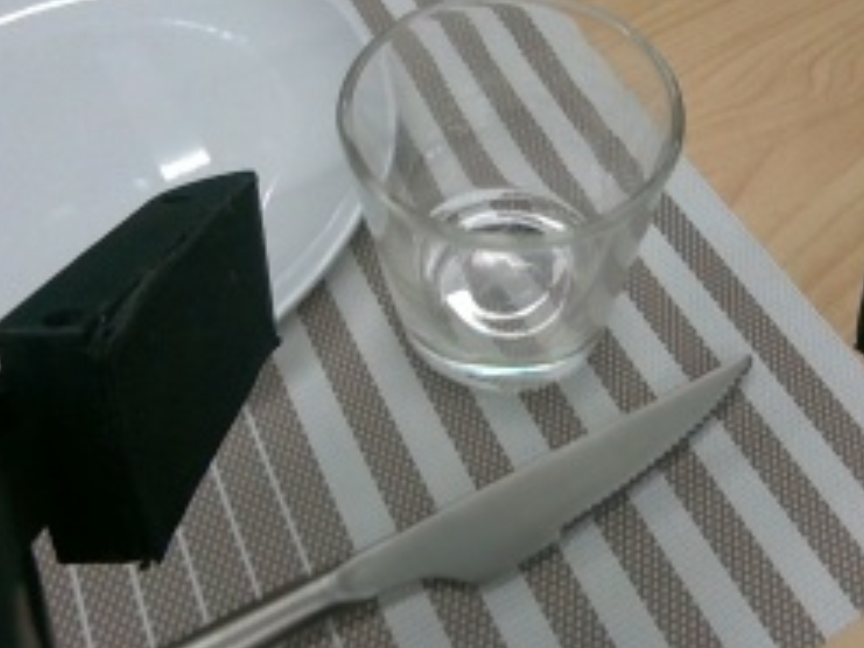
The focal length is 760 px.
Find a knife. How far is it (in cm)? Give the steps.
Location: (501, 523)
Endpoints: (452, 510), (487, 579)
Size in pixels = sqrt((487 - 452)^2 + (579 - 510)^2) = 77 px
True size ≈ 1.9 cm
Distance from the camera = focal length * true size / size in pixels = 760 * 1.9 / 77 = 18.8 cm
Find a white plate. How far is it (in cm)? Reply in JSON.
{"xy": [117, 68], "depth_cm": 27.9}
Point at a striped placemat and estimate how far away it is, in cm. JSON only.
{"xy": [813, 502], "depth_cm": 20.3}
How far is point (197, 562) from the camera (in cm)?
19.0
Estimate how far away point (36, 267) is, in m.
0.233
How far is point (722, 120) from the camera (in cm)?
27.9
